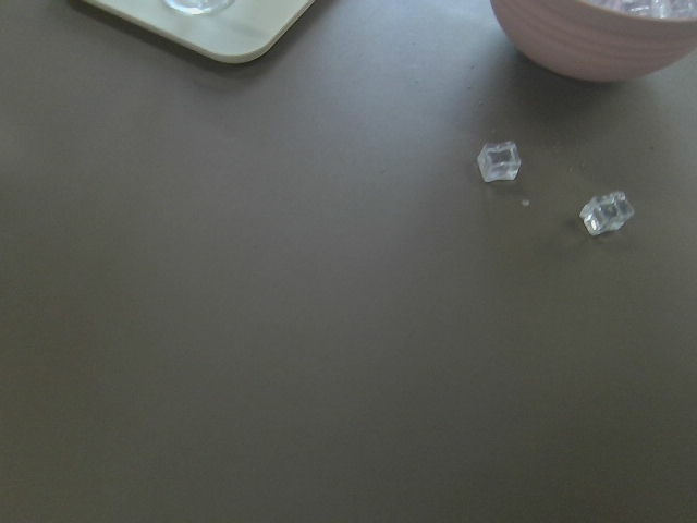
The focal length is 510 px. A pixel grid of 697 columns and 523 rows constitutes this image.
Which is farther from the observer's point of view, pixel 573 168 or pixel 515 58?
pixel 515 58

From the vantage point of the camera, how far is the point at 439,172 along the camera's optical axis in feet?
1.154

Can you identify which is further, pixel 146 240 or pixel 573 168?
pixel 573 168

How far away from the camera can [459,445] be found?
0.268 metres

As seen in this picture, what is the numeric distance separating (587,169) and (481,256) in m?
0.113

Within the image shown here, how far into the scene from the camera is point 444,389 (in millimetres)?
281

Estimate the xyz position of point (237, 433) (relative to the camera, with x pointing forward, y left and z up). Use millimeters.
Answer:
(265, 58, -88)

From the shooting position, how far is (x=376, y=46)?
1.353ft

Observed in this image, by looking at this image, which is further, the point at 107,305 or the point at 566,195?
the point at 566,195

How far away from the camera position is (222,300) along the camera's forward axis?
0.297m

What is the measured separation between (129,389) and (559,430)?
23.4cm

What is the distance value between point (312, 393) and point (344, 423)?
0.077ft

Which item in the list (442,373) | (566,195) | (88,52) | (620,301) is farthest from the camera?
(88,52)

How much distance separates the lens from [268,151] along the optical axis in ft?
1.154

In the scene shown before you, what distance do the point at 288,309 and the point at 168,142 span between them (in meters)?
0.154

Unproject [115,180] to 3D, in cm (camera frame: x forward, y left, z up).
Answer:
(33.5, 15.4, 5.6)

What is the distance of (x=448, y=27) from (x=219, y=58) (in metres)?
0.192

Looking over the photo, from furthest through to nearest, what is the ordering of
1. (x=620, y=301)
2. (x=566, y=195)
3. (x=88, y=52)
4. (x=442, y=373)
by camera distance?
(x=88, y=52)
(x=566, y=195)
(x=620, y=301)
(x=442, y=373)

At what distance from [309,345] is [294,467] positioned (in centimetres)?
6.5

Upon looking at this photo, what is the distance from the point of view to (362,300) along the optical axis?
11.87 inches

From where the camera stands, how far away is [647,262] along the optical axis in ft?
1.070

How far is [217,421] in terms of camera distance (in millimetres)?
267

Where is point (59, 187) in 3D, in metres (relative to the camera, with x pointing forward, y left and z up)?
(0.331, 0.189, 0.050)
